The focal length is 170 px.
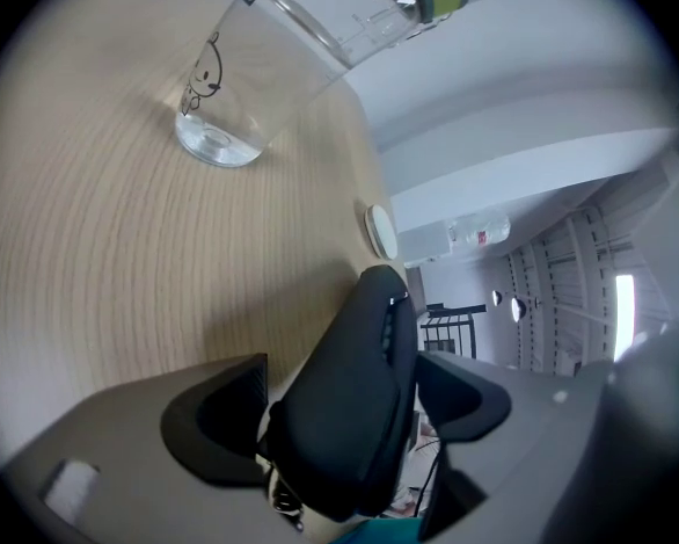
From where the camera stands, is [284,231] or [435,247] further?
[435,247]

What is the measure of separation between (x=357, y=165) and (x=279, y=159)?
0.176 meters

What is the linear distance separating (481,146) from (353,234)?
2.392 ft

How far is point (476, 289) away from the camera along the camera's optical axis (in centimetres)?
406.3

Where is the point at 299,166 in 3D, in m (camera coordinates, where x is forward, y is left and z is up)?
(0.146, 0.037, 0.098)

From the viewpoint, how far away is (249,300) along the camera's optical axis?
3.66 inches

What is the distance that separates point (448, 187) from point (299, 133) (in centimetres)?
75.7

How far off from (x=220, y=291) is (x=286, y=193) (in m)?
0.090

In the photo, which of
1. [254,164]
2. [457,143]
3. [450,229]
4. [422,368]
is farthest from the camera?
[450,229]

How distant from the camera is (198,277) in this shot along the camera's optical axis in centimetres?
7.2

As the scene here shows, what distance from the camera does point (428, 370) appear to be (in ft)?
0.256

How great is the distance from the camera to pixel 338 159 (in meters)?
0.213

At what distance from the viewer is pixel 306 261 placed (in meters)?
0.134

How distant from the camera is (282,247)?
118 mm

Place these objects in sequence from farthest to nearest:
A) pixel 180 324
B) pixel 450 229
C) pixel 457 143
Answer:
pixel 450 229, pixel 457 143, pixel 180 324

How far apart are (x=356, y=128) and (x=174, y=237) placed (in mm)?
394

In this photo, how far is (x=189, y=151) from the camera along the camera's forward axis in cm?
6.9

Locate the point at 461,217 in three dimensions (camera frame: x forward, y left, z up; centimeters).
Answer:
(109.9, -88.2, 39.4)

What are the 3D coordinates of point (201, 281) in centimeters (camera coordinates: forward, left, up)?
(7.3, 6.8, -0.4)

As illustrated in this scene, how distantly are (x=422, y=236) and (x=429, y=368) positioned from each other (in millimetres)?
1342

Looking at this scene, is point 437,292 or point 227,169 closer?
point 227,169

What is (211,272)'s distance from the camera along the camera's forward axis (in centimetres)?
7.8

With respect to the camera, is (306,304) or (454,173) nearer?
(306,304)
